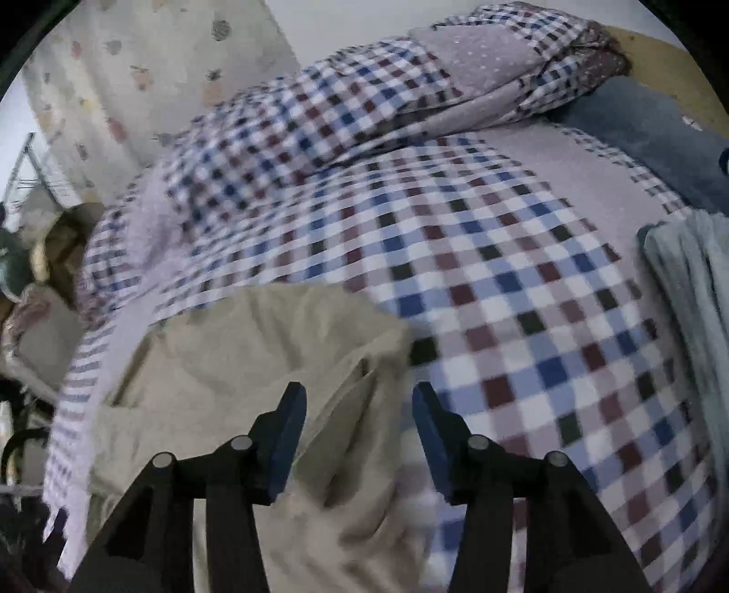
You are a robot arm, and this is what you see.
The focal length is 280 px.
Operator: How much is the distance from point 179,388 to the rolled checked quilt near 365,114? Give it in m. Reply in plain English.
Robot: Straight-line distance, point 179,388 to the rolled checked quilt near 365,114: 0.526 m.
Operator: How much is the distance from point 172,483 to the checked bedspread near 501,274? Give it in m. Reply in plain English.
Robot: Straight-line distance, point 172,483 to the checked bedspread near 501,274: 0.273 m.
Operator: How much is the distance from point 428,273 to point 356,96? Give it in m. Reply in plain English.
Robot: Straight-line distance, point 428,273 to point 356,96: 0.389 m.
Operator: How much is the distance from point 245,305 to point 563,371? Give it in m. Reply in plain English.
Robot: Straight-line distance, point 245,305 to point 563,371: 0.339 m.
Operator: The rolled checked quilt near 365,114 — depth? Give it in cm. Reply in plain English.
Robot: The rolled checked quilt near 365,114 is at a depth of 41.2 cm.
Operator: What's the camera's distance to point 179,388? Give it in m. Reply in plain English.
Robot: The depth of point 179,388 is 0.286 m.
